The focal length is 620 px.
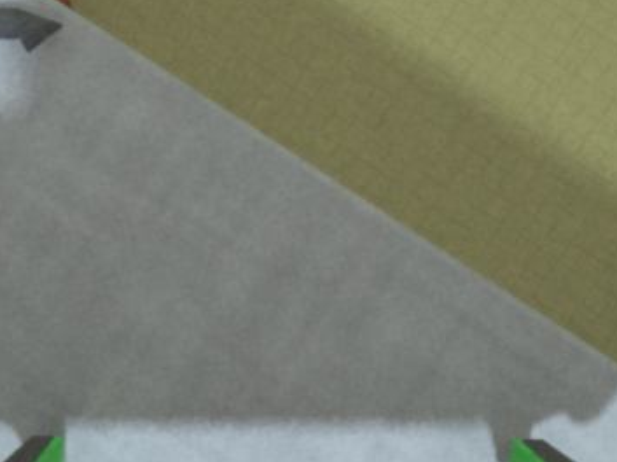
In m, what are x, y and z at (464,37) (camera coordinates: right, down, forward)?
(0.197, -0.250, 0.833)

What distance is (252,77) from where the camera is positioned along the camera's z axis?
0.805m

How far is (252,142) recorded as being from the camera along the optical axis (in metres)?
0.137

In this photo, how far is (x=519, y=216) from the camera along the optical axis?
2.813ft

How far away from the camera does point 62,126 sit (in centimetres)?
13.2

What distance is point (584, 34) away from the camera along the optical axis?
850 millimetres

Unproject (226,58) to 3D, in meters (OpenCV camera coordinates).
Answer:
(-0.109, -0.224, 0.799)

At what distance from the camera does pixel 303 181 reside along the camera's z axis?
0.139 meters

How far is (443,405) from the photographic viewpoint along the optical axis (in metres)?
0.146

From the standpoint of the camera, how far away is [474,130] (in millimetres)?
843

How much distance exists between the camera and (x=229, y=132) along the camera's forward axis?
0.136 meters
